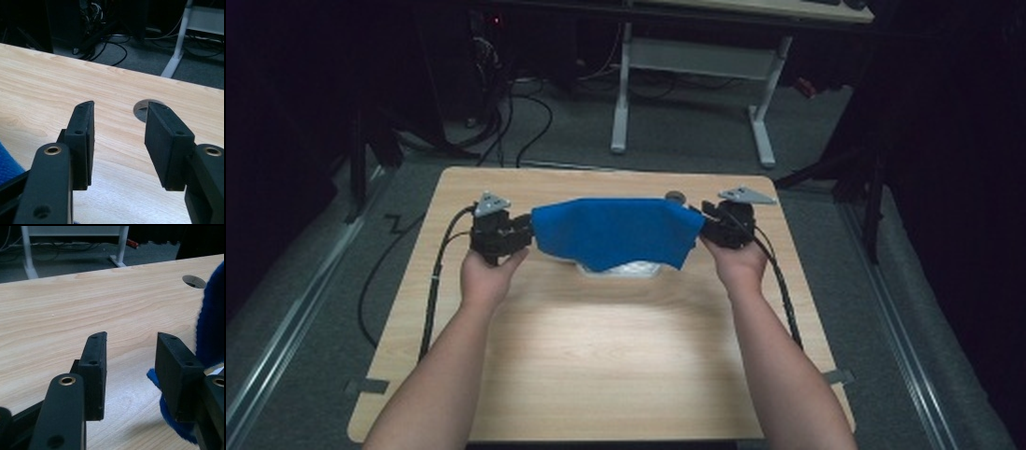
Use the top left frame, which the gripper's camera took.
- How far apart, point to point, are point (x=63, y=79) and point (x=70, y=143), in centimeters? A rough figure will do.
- 29 cm.
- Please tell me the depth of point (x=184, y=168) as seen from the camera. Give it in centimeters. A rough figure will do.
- 8 cm.
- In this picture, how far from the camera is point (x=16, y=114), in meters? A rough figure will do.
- 0.29 m.
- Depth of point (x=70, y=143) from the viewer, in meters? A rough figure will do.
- 0.08 m.
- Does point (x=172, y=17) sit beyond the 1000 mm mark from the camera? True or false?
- True.
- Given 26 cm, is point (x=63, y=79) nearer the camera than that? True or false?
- False.
